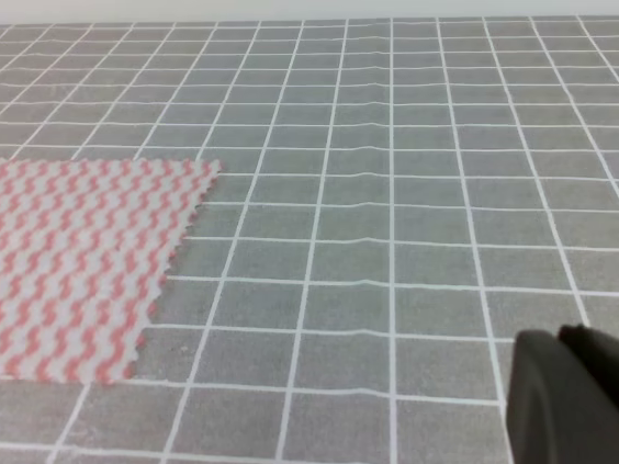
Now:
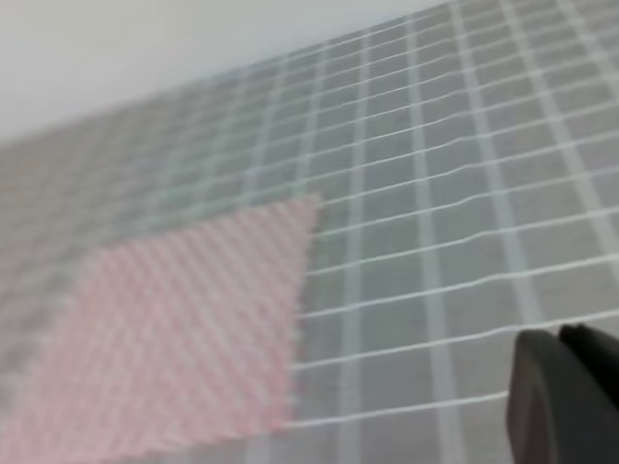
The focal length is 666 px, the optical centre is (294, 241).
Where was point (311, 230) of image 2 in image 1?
[202, 197]
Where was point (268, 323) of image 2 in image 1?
[131, 276]
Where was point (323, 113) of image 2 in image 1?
[244, 88]
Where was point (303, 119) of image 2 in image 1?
[223, 88]
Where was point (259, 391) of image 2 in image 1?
[102, 341]
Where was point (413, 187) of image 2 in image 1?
[314, 180]
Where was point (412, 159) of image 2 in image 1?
[320, 154]
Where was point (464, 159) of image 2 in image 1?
[369, 168]
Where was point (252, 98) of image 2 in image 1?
[177, 54]
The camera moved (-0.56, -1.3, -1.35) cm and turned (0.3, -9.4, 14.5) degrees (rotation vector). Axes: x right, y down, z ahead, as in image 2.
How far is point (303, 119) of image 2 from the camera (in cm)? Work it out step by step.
Same point in image 1: (223, 88)
Lens distortion: small
Corrected for the turn = (223, 88) rotated by (-0.3, 9.4, -14.5) degrees = (296, 102)
Disparity in y = 102 − 119 = -17 px
Pixels from centre = 102 − 241 = -139 px
Depth = (focal length × move down − pixels from centre × move ahead) / disparity = (666 × (-1.3) − (-139) × (-1.35)) / (-17) = (-865.8 − 187.65) / (-17) = -1053.45 / (-17) = 62.0 cm
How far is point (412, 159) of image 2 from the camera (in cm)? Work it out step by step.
Same point in image 1: (320, 154)
Lens distortion: small
Corrected for the turn = (320, 154) rotated by (-0.3, 9.4, -14.5) degrees = (407, 138)
Disparity in y = 138 − 159 = -21 px
Pixels from centre = 138 − 241 = -103 px
Depth = (focal length × move down − pixels from centre × move ahead) / disparity = (666 × (-1.3) − (-103) × (-1.35)) / (-21) = (-865.8 − 139.05) / (-21) = -1004.85 / (-21) = 47.9 cm
